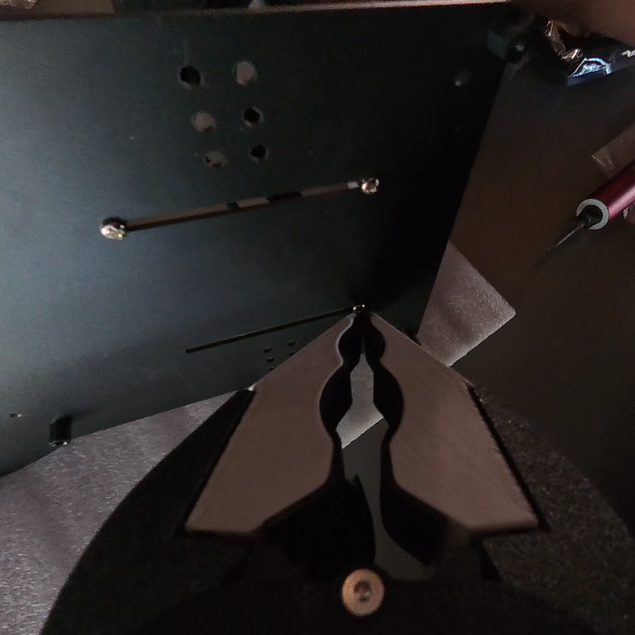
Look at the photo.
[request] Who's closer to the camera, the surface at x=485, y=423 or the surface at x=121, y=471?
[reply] The surface at x=485, y=423
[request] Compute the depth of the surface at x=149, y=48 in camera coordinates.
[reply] Approx. 7.5 cm
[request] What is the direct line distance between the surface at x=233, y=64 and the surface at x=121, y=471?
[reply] Approx. 15.8 cm
